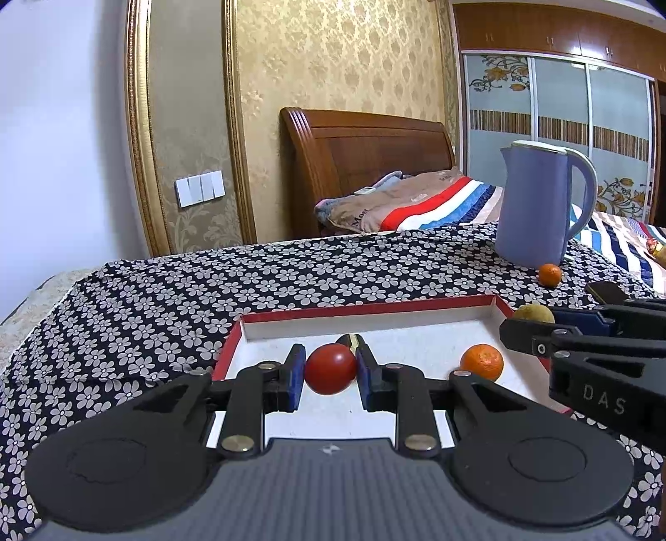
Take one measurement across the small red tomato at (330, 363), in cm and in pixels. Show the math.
Real size ≈ 2.2 cm
Edges: (330, 343), (330, 394)
Size in pixels = 394 - 343 = 51 px
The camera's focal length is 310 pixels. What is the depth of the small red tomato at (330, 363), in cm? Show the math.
Depth = focal length × real size / size in pixels = 310 × 2.2 / 51 = 13.4 cm
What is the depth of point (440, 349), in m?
0.325
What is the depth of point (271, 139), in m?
1.165
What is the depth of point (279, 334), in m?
0.354
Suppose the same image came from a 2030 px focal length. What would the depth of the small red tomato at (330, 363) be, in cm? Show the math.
Depth = focal length × real size / size in pixels = 2030 × 2.2 / 51 = 87.6 cm
